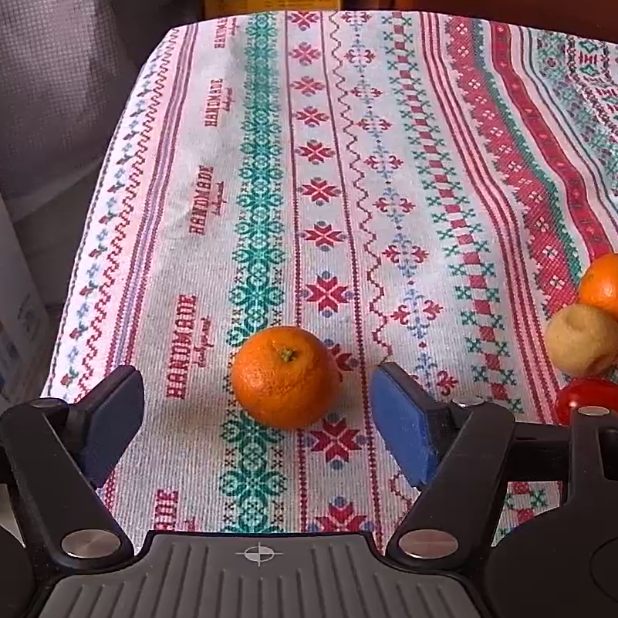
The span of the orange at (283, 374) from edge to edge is 3.0 cm.
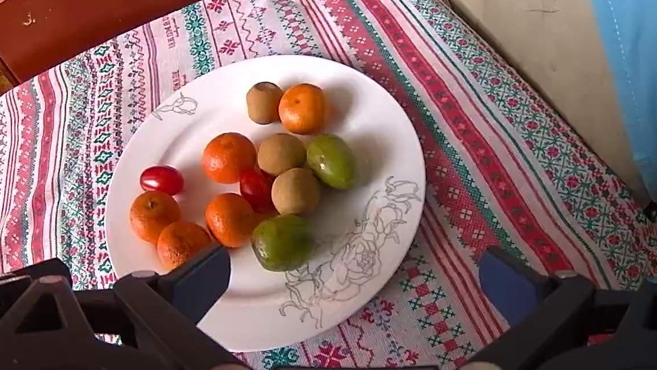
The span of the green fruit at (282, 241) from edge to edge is 3.0 cm.
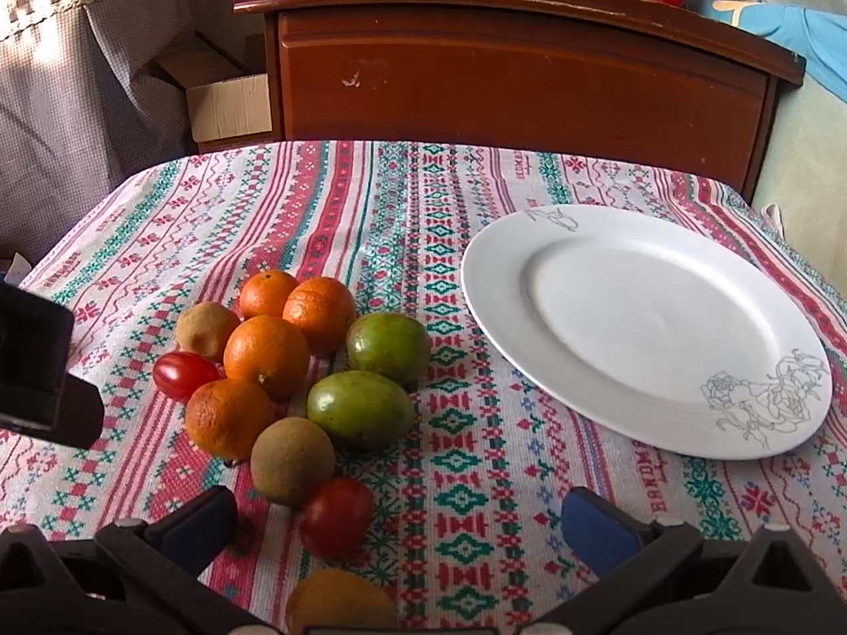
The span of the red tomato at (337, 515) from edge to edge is 1.9 cm.
